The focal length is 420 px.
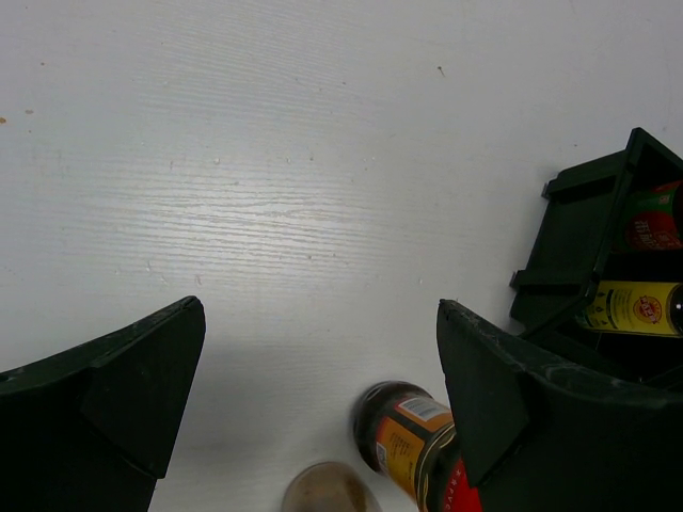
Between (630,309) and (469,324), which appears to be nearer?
(469,324)

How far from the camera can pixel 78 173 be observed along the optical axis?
0.263 metres

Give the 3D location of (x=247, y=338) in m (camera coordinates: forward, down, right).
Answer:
(0.288, 0.054, -0.059)

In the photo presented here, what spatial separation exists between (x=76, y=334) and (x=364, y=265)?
197 millimetres

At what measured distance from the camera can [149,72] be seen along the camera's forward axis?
280 millimetres

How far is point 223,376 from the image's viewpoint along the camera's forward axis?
282mm

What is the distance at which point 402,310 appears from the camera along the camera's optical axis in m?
0.325

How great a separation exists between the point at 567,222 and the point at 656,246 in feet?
0.224

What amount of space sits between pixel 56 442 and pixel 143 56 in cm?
28.0

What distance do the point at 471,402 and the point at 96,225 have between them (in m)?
0.250

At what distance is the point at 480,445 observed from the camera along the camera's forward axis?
0.338 feet

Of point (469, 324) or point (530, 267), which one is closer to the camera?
point (469, 324)

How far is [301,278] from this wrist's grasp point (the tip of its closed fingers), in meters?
0.154

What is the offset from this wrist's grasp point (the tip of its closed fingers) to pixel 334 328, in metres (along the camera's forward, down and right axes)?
(0.158, 0.033, 0.006)

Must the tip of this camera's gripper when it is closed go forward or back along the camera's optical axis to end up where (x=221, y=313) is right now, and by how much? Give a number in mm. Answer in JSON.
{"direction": "forward", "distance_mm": 135}

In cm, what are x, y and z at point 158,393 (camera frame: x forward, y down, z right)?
(11.2, 3.6, -4.7)

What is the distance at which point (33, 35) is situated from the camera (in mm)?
261

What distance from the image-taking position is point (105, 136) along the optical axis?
27.0cm

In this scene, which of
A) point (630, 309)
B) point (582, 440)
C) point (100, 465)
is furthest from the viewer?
point (630, 309)

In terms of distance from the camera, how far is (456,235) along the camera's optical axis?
1.128 feet

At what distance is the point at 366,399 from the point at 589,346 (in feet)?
0.671

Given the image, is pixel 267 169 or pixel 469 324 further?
pixel 267 169

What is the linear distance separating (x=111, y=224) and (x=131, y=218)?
13 millimetres

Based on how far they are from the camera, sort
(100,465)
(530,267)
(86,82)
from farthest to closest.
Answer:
1. (530,267)
2. (86,82)
3. (100,465)

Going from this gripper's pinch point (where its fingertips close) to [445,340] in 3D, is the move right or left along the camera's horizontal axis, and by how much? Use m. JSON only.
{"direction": "right", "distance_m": 0.042}

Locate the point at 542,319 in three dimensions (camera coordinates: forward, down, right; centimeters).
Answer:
(30.7, 4.4, 15.4)

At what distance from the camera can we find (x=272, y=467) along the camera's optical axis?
0.287m
